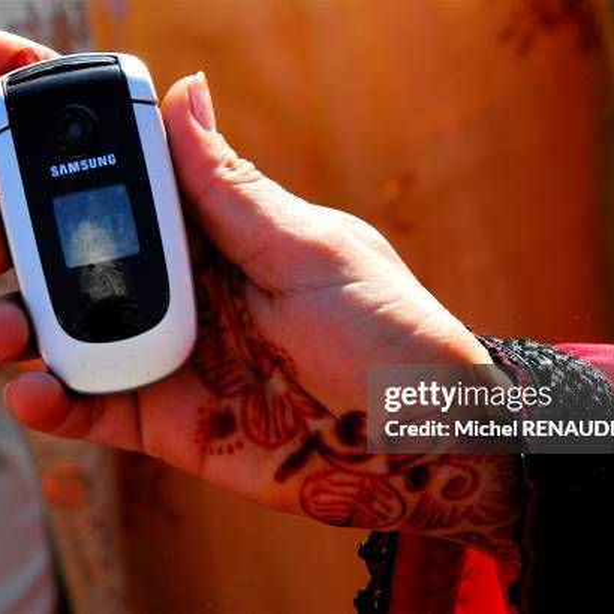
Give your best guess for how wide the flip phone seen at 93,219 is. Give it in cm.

That'd be about 4.5cm.

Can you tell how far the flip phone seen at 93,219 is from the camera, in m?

Around 0.450m.

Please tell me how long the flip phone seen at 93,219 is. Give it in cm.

8.9cm end to end.

